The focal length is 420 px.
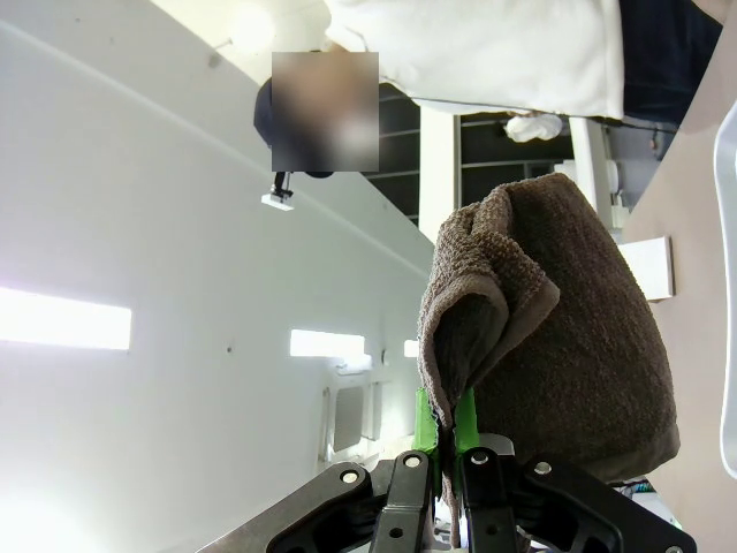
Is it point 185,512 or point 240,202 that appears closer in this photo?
point 185,512

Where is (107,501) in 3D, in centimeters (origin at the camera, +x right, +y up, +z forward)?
(-106.0, -88.2, 136.4)

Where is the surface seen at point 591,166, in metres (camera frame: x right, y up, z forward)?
(1.068, 0.575, 1.707)

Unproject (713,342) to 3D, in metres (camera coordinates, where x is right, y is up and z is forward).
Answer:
(0.452, -0.068, 0.402)

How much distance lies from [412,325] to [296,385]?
2.241 metres

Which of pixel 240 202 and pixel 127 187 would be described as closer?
pixel 127 187

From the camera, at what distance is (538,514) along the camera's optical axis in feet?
0.301

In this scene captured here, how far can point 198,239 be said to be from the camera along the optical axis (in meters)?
1.954

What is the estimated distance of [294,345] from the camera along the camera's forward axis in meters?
2.679

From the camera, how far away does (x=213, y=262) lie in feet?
6.730

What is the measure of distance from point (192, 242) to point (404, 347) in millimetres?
2907

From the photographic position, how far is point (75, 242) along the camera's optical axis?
133.2 centimetres

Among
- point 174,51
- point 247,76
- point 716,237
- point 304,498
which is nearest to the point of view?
point 304,498

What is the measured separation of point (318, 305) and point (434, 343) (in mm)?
2852

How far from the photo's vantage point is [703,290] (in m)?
0.445

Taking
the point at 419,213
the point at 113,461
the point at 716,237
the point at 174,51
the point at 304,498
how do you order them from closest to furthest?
the point at 304,498, the point at 716,237, the point at 113,461, the point at 174,51, the point at 419,213

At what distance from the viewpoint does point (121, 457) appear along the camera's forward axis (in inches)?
57.72

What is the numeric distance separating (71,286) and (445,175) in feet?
18.772

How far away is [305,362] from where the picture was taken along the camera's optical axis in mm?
2780

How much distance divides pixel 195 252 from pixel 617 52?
1.897 metres

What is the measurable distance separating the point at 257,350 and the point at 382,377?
1801 millimetres

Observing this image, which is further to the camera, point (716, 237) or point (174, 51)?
point (174, 51)

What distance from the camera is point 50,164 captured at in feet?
3.941
